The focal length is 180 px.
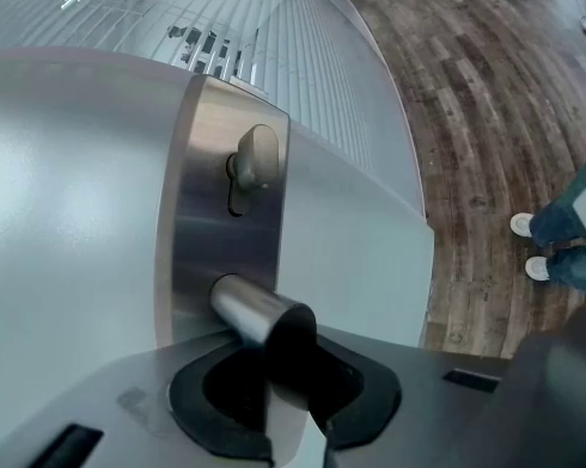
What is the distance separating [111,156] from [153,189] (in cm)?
4.5

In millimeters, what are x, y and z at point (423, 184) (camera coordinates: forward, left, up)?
(844, -696, 260)

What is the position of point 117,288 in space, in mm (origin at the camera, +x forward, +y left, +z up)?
(97, 130, -41)

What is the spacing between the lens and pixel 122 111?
0.09 metres

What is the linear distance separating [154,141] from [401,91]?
1.43 m

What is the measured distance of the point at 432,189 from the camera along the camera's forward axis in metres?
0.81

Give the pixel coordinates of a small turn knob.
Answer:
[254, 159]

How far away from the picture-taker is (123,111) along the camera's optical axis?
0.296 ft

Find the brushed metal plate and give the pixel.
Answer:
(203, 168)

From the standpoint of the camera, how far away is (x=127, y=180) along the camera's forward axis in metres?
0.11

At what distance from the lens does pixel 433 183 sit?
2.668 ft

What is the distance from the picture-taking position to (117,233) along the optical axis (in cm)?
10.0

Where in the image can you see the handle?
(258, 314)

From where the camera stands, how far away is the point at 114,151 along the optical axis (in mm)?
97

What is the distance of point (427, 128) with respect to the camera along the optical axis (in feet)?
2.71
